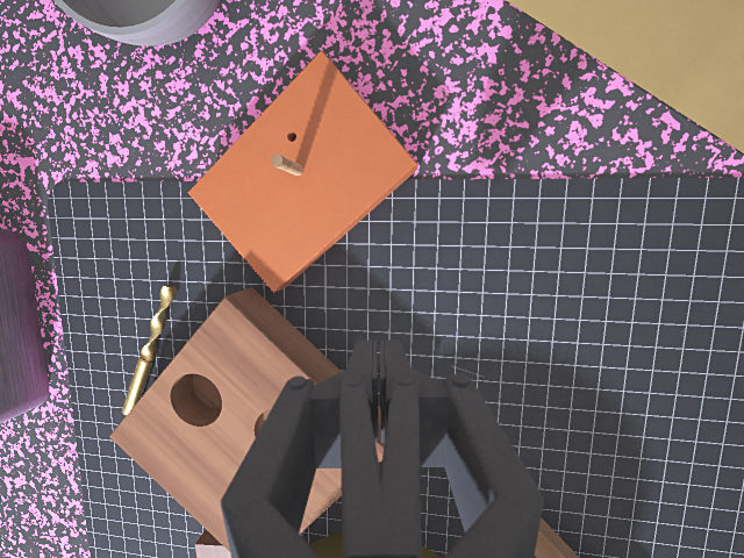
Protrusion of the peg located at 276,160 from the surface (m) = 0.022
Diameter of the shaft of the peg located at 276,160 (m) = 0.005
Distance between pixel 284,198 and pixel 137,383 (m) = 0.131
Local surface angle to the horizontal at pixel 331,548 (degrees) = 85
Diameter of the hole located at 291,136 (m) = 0.004
